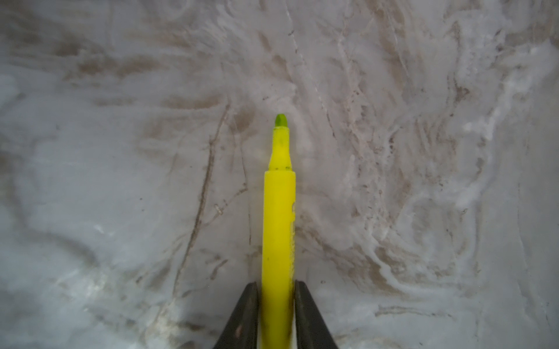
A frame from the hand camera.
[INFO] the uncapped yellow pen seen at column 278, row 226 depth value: 3 in.
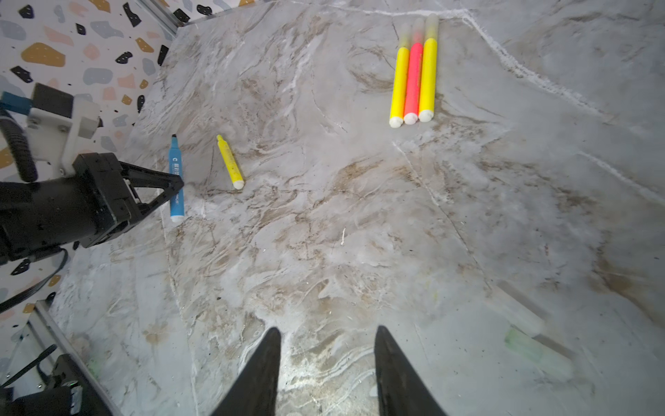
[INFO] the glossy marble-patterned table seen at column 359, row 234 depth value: 10 in.
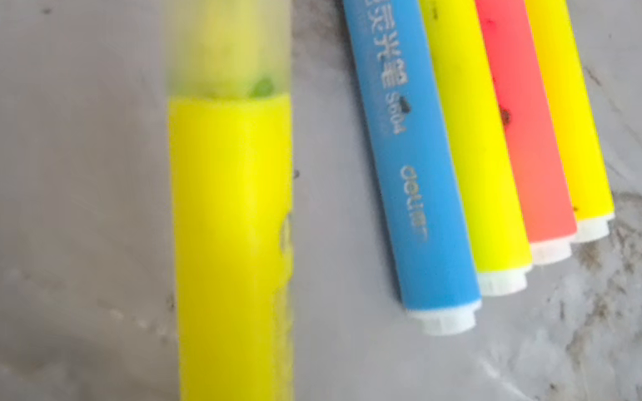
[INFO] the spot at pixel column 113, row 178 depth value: 4 in.
